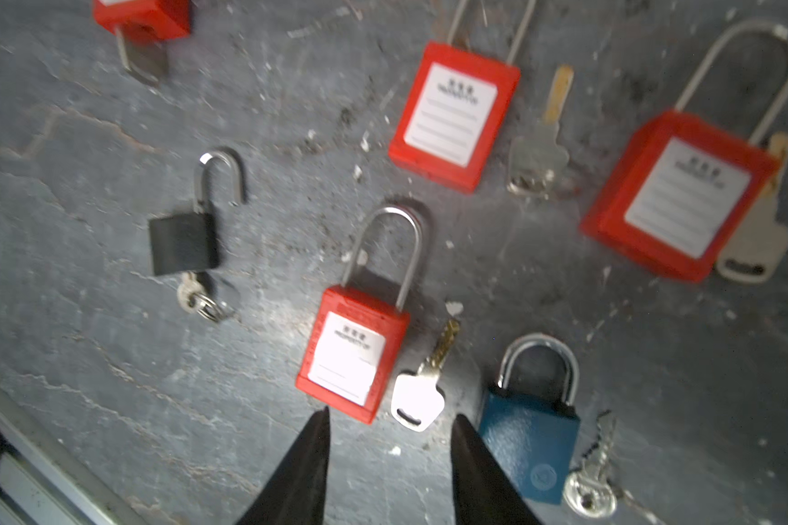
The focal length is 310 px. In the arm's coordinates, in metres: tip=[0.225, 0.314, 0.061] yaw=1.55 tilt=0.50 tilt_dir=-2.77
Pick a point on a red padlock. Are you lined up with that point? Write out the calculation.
Red padlock: at (352, 352)
Spot straight below the gripper: (409, 362)
Error right in the image ≈ -0.022 m
Error up in the image ≈ 0.010 m
Image right, in the arm's axes = (cos(yaw), sin(yaw)) = (cos(1.55), sin(1.55)) = (0.021, 1.000)
Image up, in the arm's axes = (-sin(yaw), cos(yaw)) = (-1.000, 0.021)
Move = error right × image right + error up × image up = -0.022 × (0.021, 1.000) + 0.010 × (-1.000, 0.021) = (-0.010, -0.022) m
New position = tip + move = (0.225, 0.314) + (-0.010, -0.022) = (0.215, 0.292) m
Length of the move = √((-0.010)² + (-0.022)²) = 0.024 m
Lined up (within 0.02 m)? 0.024 ≥ 0.02, so no
